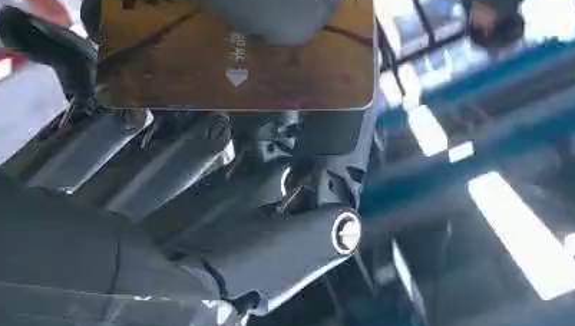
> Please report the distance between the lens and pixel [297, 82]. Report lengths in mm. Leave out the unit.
115
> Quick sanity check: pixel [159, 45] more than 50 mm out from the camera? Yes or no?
Yes
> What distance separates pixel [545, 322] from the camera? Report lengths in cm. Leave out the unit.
221.6
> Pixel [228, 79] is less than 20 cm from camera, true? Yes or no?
Yes
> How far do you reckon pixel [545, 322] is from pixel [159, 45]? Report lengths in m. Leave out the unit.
2.374
